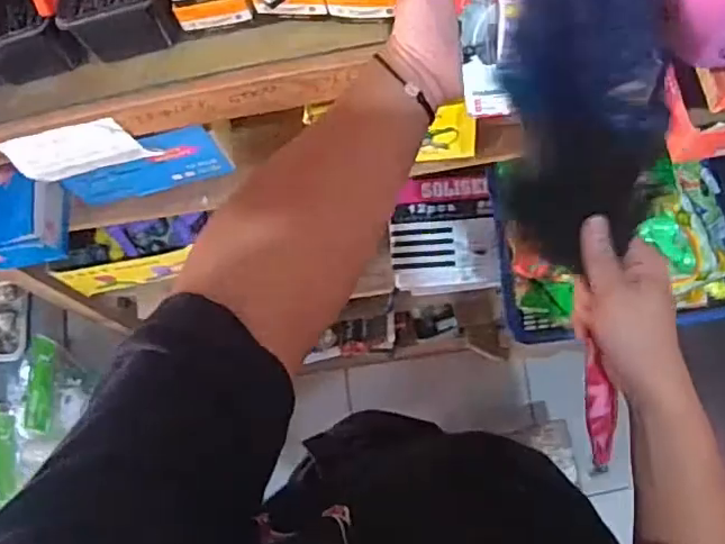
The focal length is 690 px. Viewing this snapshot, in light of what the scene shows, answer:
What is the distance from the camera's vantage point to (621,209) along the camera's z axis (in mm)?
408

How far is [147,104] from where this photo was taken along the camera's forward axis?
475 millimetres

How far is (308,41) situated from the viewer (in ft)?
1.499

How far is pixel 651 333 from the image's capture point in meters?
0.396

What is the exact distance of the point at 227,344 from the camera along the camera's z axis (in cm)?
31.4
